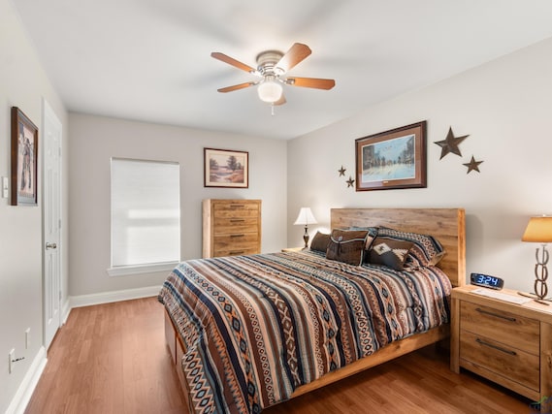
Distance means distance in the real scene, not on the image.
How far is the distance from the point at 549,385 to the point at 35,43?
4.20m

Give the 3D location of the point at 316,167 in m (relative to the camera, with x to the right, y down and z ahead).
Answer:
(0.63, -0.63, 4.50)

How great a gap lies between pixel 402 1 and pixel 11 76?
2.42 m

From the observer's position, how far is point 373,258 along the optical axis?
274 cm

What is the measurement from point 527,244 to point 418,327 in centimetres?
107

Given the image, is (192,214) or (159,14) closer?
(159,14)

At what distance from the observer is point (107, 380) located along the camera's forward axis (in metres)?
2.05

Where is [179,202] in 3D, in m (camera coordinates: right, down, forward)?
(-1.45, -0.07, 4.20)

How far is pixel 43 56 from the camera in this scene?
221 cm

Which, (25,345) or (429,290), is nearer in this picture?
(25,345)

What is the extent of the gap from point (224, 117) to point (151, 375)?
3.03 m

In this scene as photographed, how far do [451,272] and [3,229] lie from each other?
11.0 feet

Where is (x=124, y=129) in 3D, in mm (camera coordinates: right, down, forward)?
(-2094, -1071, 3818)

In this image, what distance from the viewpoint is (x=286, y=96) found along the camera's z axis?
10.3ft

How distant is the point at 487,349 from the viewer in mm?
2119

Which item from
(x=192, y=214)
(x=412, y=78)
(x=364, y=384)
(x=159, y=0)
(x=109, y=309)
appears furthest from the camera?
(x=192, y=214)

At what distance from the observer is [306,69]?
8.32 feet

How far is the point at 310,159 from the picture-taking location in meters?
4.63

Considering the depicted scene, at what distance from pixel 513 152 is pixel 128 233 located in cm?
434

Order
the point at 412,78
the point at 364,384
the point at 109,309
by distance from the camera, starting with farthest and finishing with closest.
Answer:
1. the point at 109,309
2. the point at 412,78
3. the point at 364,384

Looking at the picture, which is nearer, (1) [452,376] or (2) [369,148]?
(1) [452,376]

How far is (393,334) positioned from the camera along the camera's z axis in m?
2.09

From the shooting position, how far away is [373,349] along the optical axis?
1.97 meters
